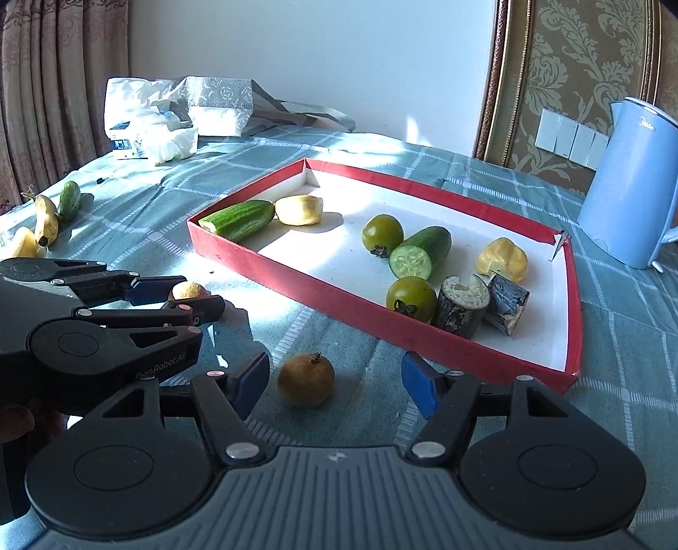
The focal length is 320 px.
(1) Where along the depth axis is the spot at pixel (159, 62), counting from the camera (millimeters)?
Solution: 794 millimeters.
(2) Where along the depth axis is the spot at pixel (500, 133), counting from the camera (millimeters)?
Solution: 550 millimeters.
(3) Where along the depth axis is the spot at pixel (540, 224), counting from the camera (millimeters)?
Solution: 272 millimeters.
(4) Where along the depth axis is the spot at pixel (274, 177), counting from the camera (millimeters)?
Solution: 333 millimeters.
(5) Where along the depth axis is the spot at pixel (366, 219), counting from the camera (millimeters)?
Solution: 317 millimeters.
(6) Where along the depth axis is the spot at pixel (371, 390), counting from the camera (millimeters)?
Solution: 175 millimeters.
